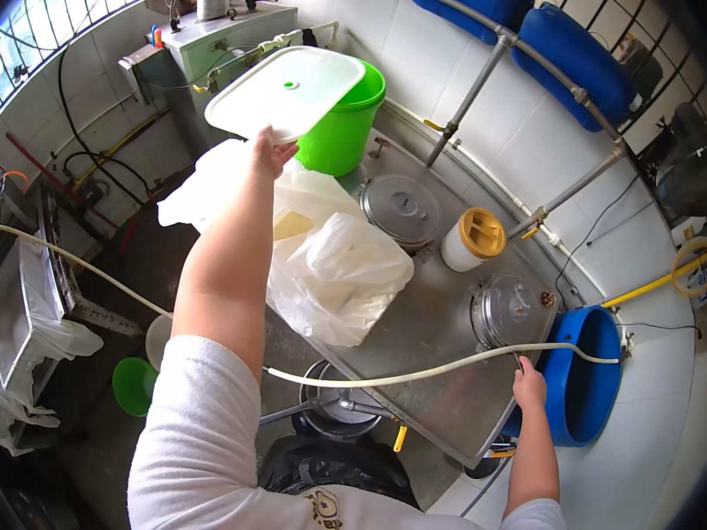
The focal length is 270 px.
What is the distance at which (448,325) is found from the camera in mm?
730

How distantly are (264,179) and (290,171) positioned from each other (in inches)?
7.02

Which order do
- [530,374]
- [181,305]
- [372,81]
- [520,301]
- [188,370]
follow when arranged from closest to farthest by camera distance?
[188,370], [181,305], [530,374], [372,81], [520,301]

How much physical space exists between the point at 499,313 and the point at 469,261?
0.552 ft

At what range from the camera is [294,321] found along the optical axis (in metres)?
0.505

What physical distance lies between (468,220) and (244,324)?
60.8 centimetres

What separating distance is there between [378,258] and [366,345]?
0.233 metres

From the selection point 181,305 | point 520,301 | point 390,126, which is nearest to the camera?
point 181,305

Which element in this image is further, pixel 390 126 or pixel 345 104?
pixel 390 126

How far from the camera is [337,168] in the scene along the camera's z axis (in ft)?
2.555

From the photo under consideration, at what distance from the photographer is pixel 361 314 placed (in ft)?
1.903

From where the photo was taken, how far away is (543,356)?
2.420 ft

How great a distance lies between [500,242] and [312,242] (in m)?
0.490

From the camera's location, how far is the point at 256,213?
34.9 cm

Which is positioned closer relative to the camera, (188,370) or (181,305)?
(188,370)

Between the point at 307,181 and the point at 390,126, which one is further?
the point at 390,126

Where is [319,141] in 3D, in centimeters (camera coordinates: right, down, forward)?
(-8.6, -32.5, 66.1)

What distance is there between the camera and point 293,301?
0.501 m

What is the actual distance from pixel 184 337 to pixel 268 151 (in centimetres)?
34.6

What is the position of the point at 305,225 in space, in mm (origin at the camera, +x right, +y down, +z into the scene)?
(-121, -100, 679)

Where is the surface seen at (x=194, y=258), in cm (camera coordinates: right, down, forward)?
(-17.3, -0.8, 26.0)

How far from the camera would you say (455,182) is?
106.3 centimetres

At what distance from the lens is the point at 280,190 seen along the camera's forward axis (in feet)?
1.801
